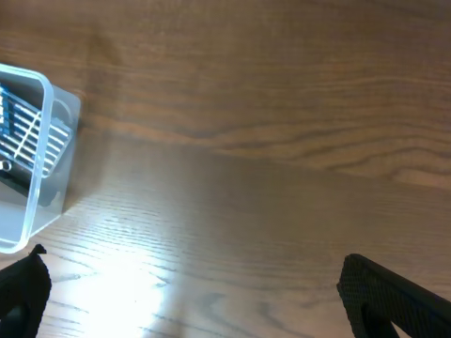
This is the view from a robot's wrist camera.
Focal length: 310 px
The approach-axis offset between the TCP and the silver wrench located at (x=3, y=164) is 28.1 cm.
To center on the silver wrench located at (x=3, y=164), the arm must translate left.
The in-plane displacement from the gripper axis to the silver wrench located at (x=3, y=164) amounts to 24.3 cm left and 8.6 cm down.
